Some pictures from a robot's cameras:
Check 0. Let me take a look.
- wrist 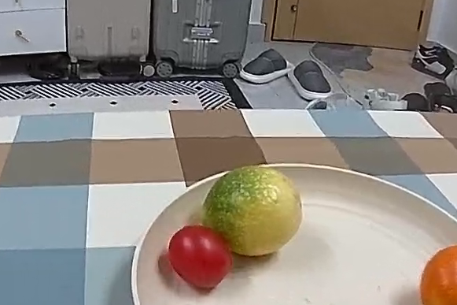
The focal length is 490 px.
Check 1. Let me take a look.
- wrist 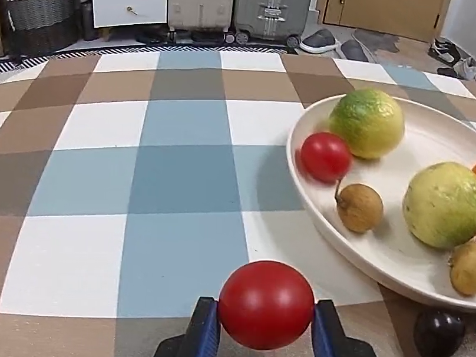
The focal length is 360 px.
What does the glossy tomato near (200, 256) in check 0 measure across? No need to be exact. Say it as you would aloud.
Thirty-three millimetres.
